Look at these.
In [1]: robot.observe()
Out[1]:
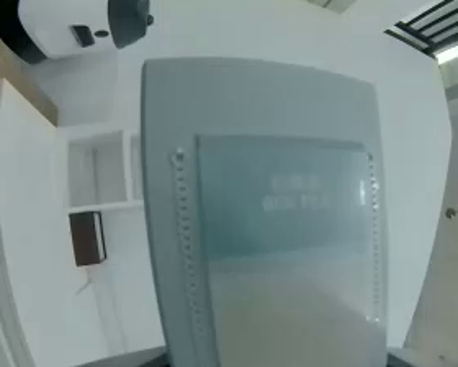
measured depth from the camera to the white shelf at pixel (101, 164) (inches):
41.3
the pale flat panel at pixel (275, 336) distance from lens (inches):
2.6
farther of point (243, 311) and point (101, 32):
point (101, 32)
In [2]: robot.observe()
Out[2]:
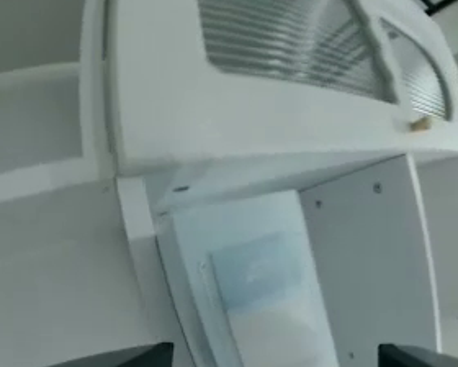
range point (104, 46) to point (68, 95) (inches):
11.3
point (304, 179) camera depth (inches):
12.6
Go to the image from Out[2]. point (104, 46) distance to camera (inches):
6.0
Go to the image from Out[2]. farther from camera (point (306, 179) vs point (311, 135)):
point (306, 179)
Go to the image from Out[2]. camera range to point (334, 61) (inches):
9.4
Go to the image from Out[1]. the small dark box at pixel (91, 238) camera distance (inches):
35.0
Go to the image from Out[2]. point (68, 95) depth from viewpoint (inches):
14.7
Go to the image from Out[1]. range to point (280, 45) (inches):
54.3
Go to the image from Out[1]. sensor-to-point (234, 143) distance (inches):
2.9
